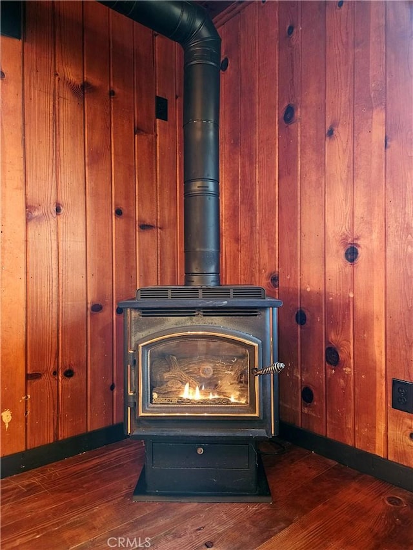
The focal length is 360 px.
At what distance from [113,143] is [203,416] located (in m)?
1.38

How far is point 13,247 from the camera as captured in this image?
5.04ft

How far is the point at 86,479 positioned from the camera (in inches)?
58.7

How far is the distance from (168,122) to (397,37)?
1.18m

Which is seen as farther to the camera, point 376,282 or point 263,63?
point 263,63

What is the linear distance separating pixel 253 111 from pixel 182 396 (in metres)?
1.48

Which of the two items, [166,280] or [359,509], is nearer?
[359,509]

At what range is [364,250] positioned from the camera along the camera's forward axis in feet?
4.94

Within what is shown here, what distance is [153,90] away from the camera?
6.57ft

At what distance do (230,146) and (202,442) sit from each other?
5.04 feet

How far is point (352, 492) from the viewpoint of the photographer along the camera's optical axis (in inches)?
54.3

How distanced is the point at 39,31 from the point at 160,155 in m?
0.77

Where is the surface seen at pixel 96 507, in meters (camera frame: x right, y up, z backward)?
(-0.40, -0.85, -1.31)

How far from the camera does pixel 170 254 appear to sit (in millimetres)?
2070

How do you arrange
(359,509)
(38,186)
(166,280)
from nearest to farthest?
1. (359,509)
2. (38,186)
3. (166,280)

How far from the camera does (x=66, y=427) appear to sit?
1675 mm

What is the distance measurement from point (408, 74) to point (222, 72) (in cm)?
107

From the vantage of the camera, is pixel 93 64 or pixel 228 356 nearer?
pixel 228 356

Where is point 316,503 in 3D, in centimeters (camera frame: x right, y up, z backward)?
(40, -84, -131)

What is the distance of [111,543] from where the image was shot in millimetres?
1135

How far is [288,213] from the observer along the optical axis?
178 cm

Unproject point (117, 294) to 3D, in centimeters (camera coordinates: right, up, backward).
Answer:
(-46, -10, -185)

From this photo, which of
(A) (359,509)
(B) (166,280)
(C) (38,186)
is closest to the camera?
(A) (359,509)
